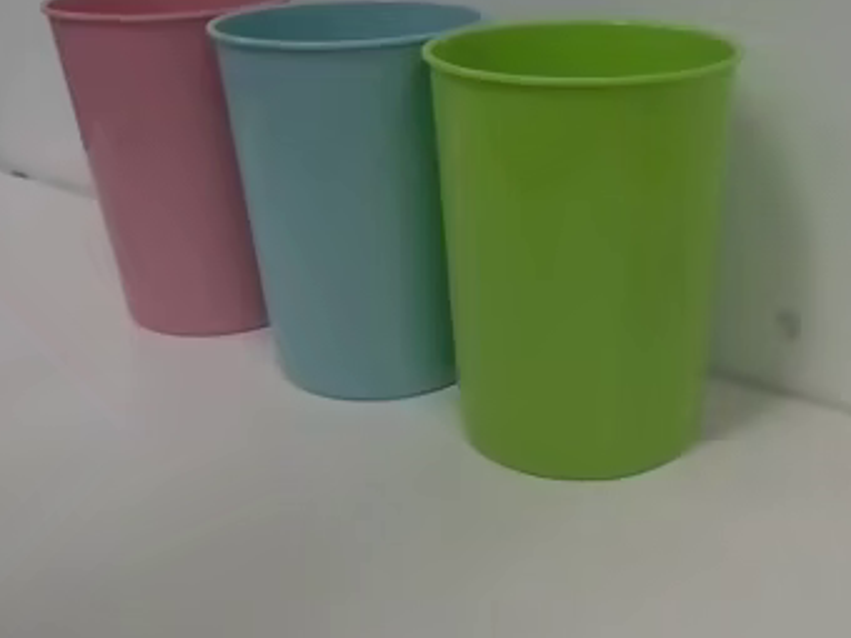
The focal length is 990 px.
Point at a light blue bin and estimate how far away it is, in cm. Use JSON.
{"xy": [344, 191], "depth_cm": 56.7}
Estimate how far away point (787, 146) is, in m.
0.582
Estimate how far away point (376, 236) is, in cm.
58.4
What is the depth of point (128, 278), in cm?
72.3
